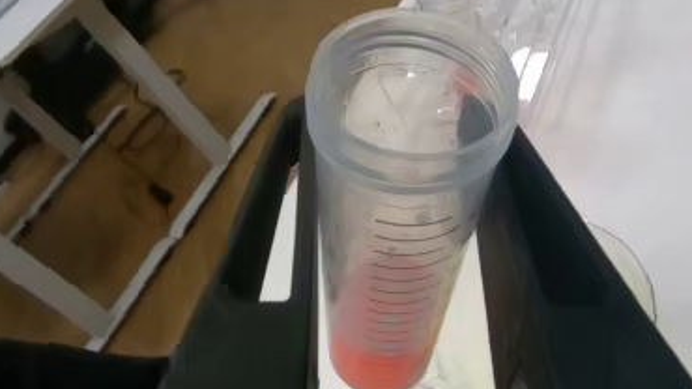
camera range to the point at (277, 47): 2255mm
the point at (77, 363) ↔ the point at (668, 309) distance: 940mm
range to the point at (294, 53): 2173mm
